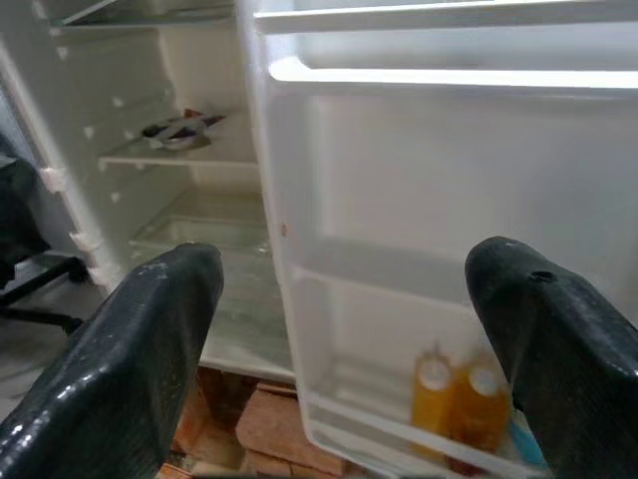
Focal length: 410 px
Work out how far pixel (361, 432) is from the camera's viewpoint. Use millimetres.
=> Along the camera's viewing axis, pixel (361, 432) is 562 mm out.
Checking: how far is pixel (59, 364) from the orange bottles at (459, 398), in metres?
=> The actual distance between pixel (59, 364) and the orange bottles at (459, 398) is close to 0.520 m.
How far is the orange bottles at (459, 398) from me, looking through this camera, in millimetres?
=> The distance between the lens and the orange bottles at (459, 398) is 500 mm.
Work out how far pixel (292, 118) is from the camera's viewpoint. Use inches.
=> Pixel (292, 118) appears at a camera distance of 14.5 in.
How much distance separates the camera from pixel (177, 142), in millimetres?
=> Pixel (177, 142) appears at a camera distance of 679 mm.
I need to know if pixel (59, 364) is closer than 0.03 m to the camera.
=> No
